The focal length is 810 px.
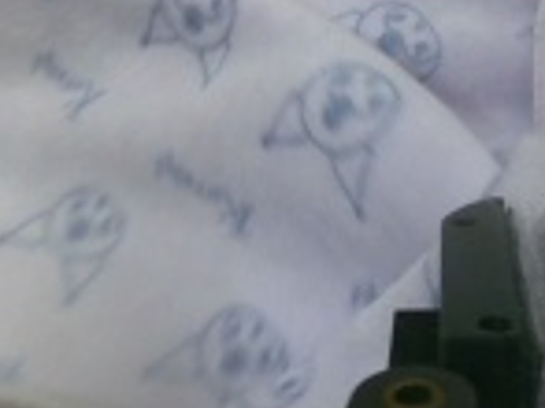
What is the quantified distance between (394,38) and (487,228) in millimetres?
96

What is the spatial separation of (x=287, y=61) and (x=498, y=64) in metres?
0.050

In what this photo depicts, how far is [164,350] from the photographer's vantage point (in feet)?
0.556

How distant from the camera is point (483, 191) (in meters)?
0.160

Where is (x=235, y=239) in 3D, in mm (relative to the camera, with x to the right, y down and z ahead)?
(-7, 8, 180)

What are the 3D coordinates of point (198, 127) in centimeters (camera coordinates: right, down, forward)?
(-1.5, -1.7, 18.9)

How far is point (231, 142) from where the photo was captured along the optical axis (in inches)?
7.27

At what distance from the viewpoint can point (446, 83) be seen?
19.0 centimetres

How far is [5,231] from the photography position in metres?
0.195

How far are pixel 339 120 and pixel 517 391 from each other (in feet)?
0.342

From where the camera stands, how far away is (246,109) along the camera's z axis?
0.609ft

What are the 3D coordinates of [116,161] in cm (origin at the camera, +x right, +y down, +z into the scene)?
(-3.3, -0.9, 19.5)

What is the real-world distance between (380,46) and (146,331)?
85mm

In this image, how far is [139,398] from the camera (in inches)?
6.40

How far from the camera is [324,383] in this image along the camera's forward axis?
0.506ft

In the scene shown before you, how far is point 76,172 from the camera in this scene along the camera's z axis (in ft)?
0.647

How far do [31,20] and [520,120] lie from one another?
12.1 cm

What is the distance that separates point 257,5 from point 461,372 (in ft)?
0.432
